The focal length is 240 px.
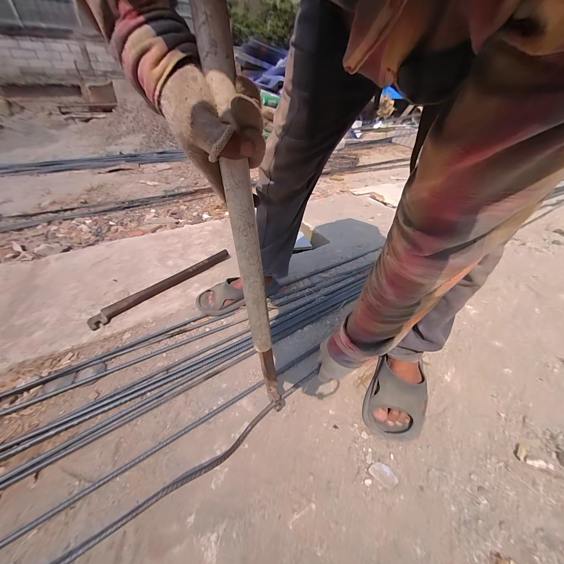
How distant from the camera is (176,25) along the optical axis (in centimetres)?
21.5

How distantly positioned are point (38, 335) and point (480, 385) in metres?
1.073

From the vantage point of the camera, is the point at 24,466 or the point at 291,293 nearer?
the point at 24,466

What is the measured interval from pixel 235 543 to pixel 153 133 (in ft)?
9.414

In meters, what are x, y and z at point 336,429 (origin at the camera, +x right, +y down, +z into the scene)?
(0.106, 0.286, 0.471)

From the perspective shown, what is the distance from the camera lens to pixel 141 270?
0.837m

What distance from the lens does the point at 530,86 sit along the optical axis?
12.9 cm

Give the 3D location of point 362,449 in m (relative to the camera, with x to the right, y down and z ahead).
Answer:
(0.148, 0.307, 0.447)

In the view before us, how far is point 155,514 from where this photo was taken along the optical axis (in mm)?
370

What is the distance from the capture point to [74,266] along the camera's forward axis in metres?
0.829

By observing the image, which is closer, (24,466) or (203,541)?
(203,541)

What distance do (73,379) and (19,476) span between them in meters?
0.180

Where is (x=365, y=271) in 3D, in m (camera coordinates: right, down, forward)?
(0.297, -0.036, 0.869)

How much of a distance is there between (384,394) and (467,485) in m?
0.175

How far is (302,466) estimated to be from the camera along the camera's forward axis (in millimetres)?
422

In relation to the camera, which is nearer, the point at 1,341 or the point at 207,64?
the point at 207,64

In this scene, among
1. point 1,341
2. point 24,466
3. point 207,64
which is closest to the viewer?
point 207,64

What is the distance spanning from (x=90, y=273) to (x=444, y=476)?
1.055 metres

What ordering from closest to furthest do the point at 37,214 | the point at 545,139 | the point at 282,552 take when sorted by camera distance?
1. the point at 545,139
2. the point at 282,552
3. the point at 37,214

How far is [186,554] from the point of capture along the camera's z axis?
0.330 metres

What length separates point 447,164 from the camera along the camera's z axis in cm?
17.2

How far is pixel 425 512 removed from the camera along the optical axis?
384 millimetres

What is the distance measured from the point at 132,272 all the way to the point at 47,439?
50.1 centimetres
